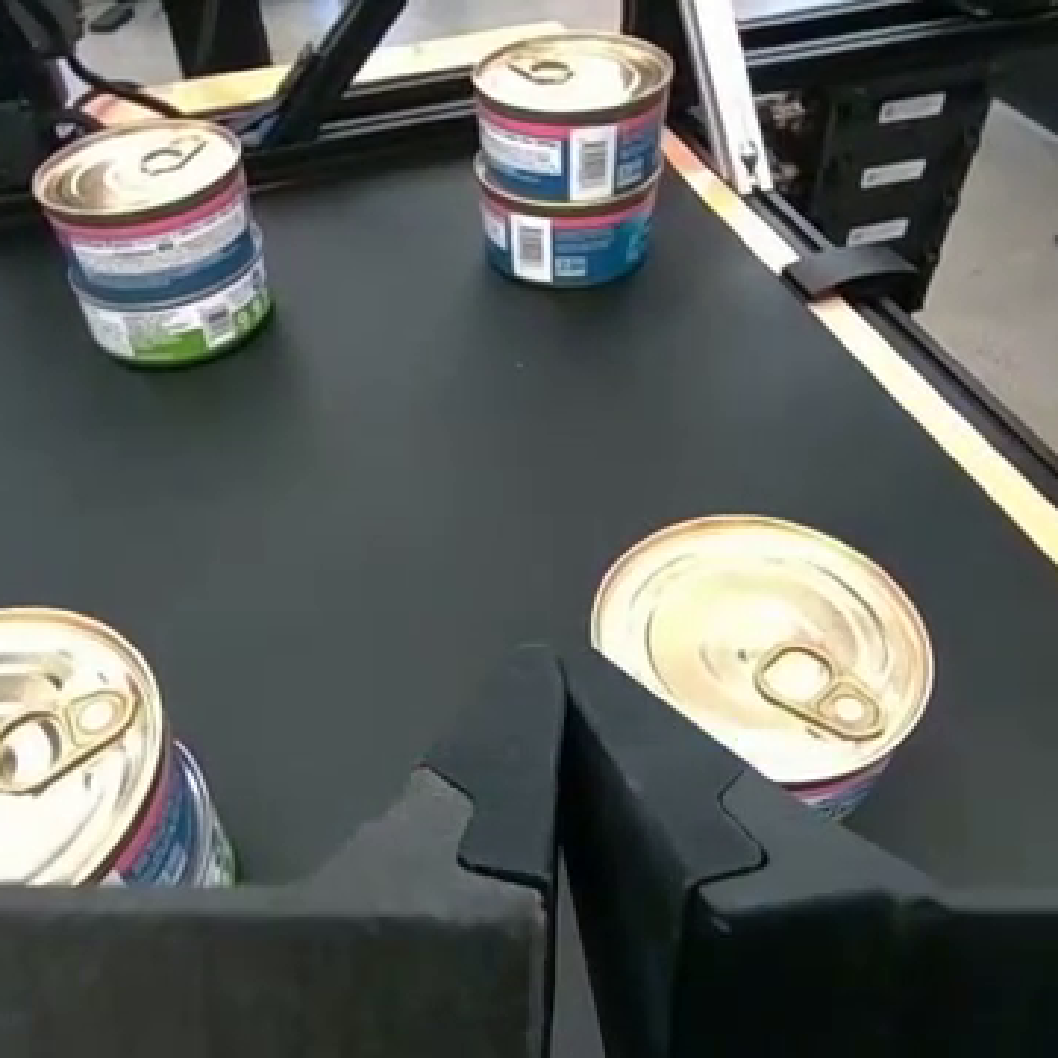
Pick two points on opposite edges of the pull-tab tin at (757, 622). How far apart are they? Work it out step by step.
Real span ≈ 8.5 cm
Endpoints: (645, 540), (910, 736)
Span in the image = √((910 - 645)² + (736 - 540)²) = 330 px
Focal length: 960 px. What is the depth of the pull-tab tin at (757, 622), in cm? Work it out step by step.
Depth = focal length · real span / span in the image = 960 · 8.5 / 330 = 24.7 cm
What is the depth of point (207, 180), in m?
0.385
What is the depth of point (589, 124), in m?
0.387
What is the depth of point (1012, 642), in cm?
29.2
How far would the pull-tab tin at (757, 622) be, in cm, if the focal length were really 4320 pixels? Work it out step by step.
Depth = focal length · real span / span in the image = 4320 · 8.5 / 330 = 111.3 cm
